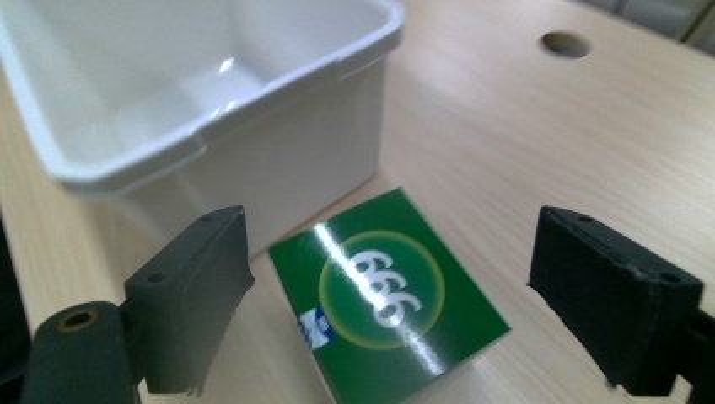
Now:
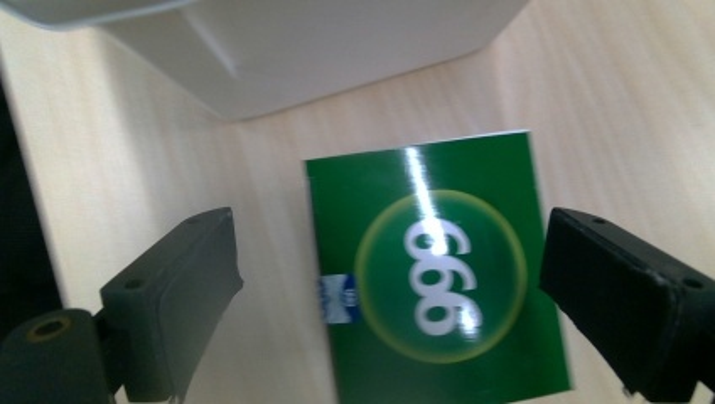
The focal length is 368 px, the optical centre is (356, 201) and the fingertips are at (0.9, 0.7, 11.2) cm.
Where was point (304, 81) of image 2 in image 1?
[259, 223]
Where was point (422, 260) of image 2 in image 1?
[364, 279]
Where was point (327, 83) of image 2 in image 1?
[276, 222]
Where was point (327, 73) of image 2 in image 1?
[274, 212]
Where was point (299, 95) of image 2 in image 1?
[258, 237]
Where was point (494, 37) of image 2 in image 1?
[378, 159]
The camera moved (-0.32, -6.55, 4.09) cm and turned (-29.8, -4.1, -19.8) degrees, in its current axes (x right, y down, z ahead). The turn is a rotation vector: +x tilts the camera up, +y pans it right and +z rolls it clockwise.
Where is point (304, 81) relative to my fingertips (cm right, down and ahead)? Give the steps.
In image 1: (259, 223)
Lens distortion: small
With the camera's turn undone = (259, 223) rotated by (29.8, 4.1, 19.8) degrees = (310, -12)
Parallax in y = -12 - 81 = -93 px
Pixels from centre = -12 - 201 = -213 px
Depth = (focal length * move down - pixels from centre * move ahead) / parallax = (368 * (-6.55) - (-213) * 4.09) / (-93) = (-2410.4 - (-871.17)) / (-93) = -1539.23 / (-93) = 16.6 cm
Right of the camera = (x - centre x) * depth / focal length = (304 - 356) * 16.6 / 368 = -2.3 cm
Down from the camera = (y - centre y) * depth / focal length = (81 - 201) * 16.6 / 368 = -5.4 cm
From the fingertips = (right, down, depth) - fingertips = (-2.3, -5.4, 16.6) - (0.9, 0.7, 11.2) = (-3.2, -6.1, 5.4) cm
Between the fingers? no
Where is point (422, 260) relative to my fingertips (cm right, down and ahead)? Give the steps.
In image 1: (364, 279)
Lens distortion: small
With the camera's turn undone = (364, 279) rotated by (29.8, 4.1, 19.8) degrees = (397, 89)
Parallax in y = 89 - 260 = -171 px
Pixels from centre = 89 - 201 = -112 px
Depth = (focal length * move down - pixels from centre * move ahead) / parallax = (368 * (-6.55) - (-112) * 4.09) / (-171) = (-2410.4 - (-458.08)) / (-171) = -1952.32 / (-171) = 11.4 cm
Right of the camera = (x - centre x) * depth / focal length = (422 - 356) * 11.4 / 368 = 2.0 cm
Down from the camera = (y - centre y) * depth / focal length = (260 - 201) * 11.4 / 368 = 1.8 cm
From the fingertips = (right, down, depth) - fingertips = (2.0, 1.8, 11.4) - (0.9, 0.7, 11.2) = (1.1, 1.1, 0.2) cm
Between the fingers? maybe
